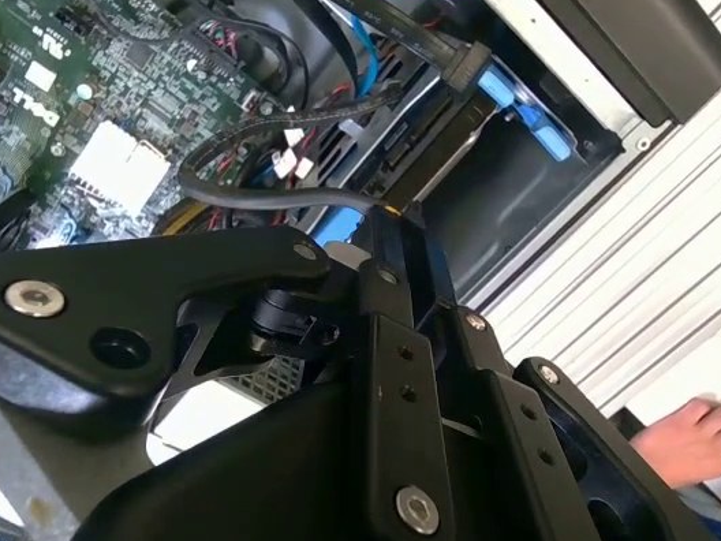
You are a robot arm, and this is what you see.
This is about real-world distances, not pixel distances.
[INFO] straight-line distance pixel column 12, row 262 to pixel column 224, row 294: 3.2 cm
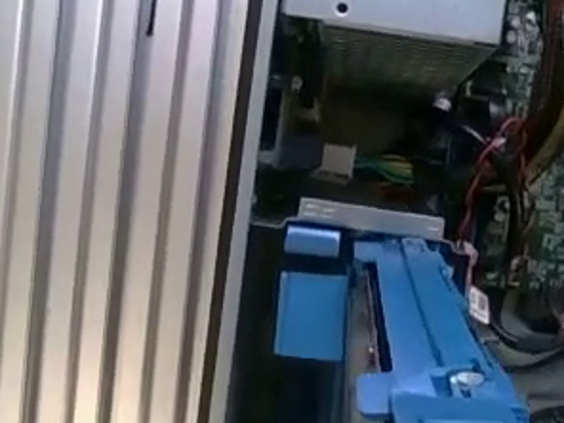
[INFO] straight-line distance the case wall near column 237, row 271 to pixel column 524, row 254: 19.2 cm
